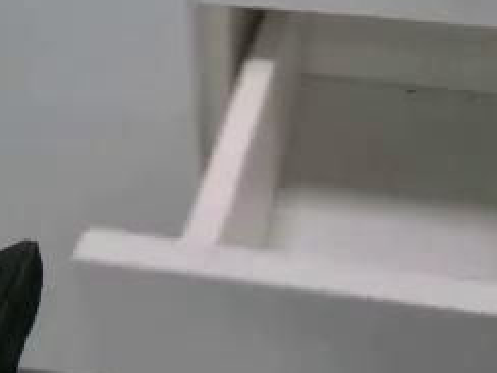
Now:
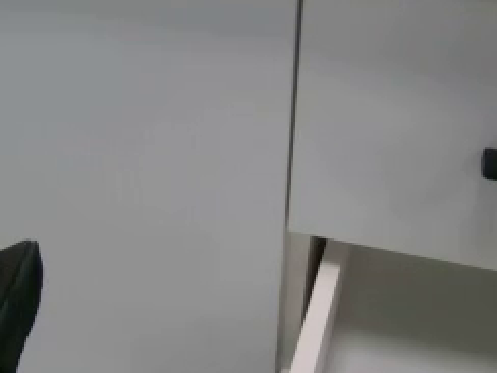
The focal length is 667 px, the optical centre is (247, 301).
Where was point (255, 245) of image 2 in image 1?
[156, 41]
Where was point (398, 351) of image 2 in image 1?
[362, 210]
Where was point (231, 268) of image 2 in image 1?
[129, 86]
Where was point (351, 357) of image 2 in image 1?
[303, 220]
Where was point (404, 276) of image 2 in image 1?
[363, 131]
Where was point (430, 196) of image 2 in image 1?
out of view
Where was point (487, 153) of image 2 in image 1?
out of view
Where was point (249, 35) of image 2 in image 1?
out of view
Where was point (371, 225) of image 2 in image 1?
out of view
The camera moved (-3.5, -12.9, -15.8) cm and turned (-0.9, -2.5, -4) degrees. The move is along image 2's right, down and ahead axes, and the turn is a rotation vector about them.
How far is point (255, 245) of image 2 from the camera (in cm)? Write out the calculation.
Same point in image 1: (156, 41)
Lens distortion: small
With the camera's turn undone = (156, 41) rotated by (0.9, 2.5, 4) degrees = (204, 25)
Disparity in y = 25 − 245 = -220 px
Pixels from centre = 25 − 301 = -276 px
Depth = (focal length × move down − pixels from centre × move ahead) ÷ disparity = (667 × (-12.9) − (-276) × (-15.8)) ÷ (-220) = (-8604.3 − 4360.8) ÷ (-220) = -12965.1 ÷ (-220) = 58.9 cm
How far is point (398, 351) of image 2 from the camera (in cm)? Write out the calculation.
Same point in image 1: (362, 210)
Lens distortion: small
With the camera's turn undone = (362, 210) rotated by (0.9, 2.5, 4) degrees = (399, 208)
Disparity in y = 208 − 351 = -143 px
Pixels from centre = 208 − 301 = -93 px
Depth = (focal length × move down − pixels from centre × move ahead) ÷ disparity = (667 × (-12.9) − (-93) × (-15.8)) ÷ (-143) = (-8604.3 − 1469.4) ÷ (-143) = -10073.7 ÷ (-143) = 70.4 cm
